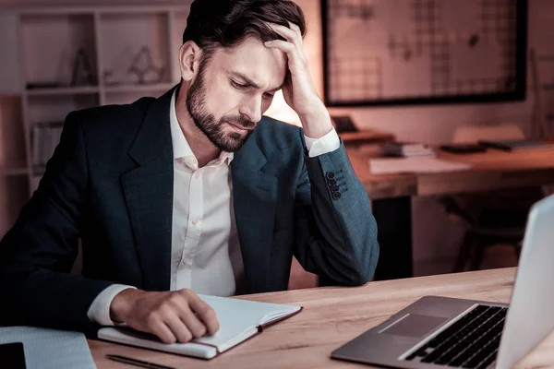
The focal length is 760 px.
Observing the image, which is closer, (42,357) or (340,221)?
(42,357)

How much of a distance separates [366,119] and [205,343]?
4372mm

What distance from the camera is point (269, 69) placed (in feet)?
5.63

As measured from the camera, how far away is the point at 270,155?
1.86m

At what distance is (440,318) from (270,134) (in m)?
0.75

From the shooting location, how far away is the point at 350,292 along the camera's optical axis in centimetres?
155

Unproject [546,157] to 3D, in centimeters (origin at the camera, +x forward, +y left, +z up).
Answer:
(351, -125, 13)

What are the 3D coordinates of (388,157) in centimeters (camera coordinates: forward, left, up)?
(362, -53, 13)

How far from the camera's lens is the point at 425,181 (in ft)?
10.0

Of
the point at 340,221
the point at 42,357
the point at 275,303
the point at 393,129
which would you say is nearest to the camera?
the point at 42,357

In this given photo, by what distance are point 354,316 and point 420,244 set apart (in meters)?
4.25

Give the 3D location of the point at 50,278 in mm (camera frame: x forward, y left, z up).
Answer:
(1443, 433, -179)

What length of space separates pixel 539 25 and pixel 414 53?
1.04 metres

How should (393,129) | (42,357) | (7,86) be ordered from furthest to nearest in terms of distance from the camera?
1. (393,129)
2. (7,86)
3. (42,357)

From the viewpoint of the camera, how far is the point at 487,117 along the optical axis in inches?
223

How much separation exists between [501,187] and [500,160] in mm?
284

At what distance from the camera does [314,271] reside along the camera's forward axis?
1811 mm

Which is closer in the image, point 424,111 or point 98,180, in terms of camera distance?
point 98,180

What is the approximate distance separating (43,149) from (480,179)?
2803mm

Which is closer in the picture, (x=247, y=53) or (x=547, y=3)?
(x=247, y=53)

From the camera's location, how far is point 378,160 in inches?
138

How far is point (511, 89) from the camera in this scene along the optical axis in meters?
5.68

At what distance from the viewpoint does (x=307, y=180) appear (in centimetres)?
188
